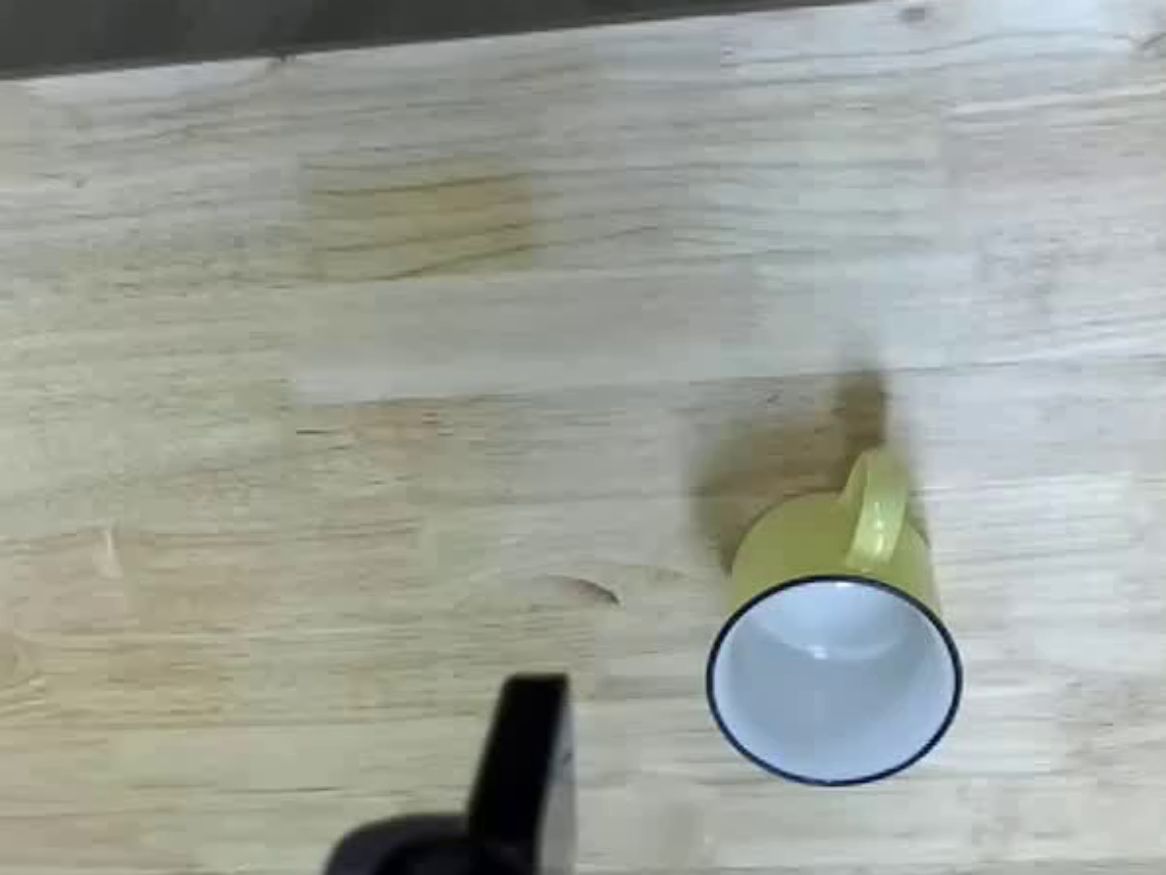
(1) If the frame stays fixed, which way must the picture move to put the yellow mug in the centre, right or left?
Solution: left
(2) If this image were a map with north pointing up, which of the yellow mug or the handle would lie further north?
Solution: the handle
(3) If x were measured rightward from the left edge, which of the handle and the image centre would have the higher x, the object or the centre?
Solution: the object
